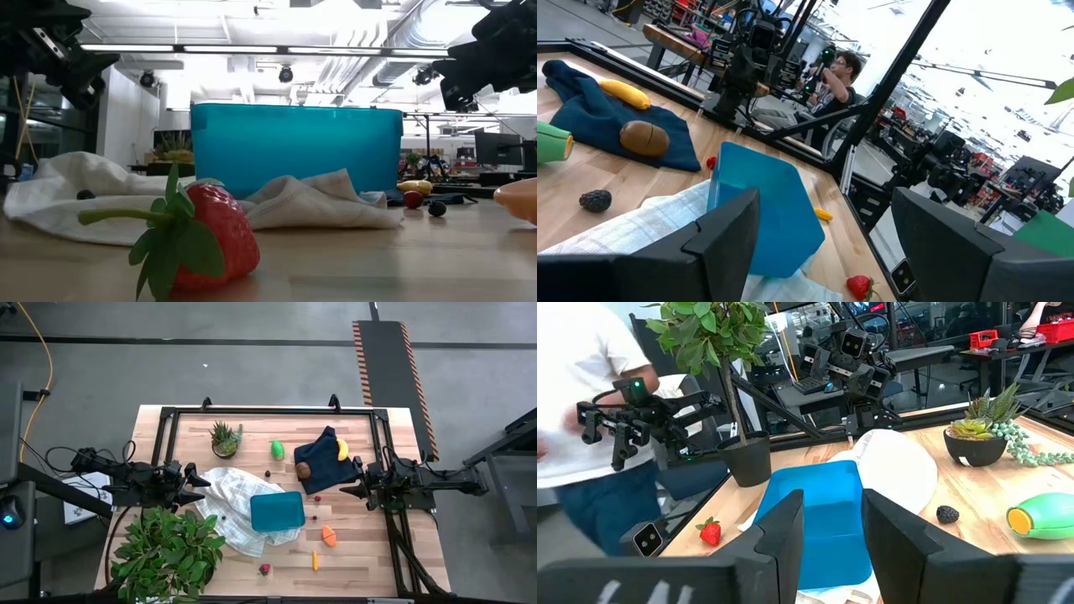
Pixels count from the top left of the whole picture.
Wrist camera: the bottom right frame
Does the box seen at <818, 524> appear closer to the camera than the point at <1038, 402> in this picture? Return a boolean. True
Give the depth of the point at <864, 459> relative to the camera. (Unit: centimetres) 52.3 cm.
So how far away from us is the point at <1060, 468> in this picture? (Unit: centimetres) 41.5 cm.
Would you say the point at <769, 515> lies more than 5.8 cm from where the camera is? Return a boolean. True
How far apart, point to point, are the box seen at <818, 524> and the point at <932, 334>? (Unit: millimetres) 3785 mm.
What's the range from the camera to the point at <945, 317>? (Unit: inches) 131.2 in.
